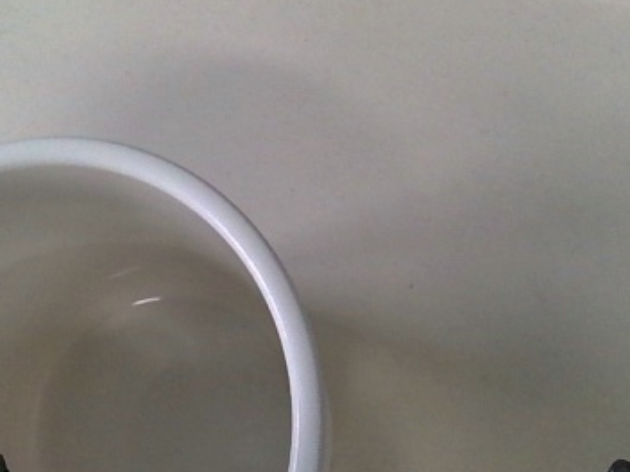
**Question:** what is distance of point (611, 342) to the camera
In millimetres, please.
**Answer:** 185 millimetres.

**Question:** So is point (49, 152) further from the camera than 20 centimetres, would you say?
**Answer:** No.

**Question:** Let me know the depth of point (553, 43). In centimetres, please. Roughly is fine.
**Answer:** 21 centimetres.

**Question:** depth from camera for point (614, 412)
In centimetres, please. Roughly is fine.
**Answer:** 18 centimetres.

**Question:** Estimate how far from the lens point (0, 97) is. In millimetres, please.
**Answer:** 225 millimetres.

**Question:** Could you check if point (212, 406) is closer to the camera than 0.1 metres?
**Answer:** No.

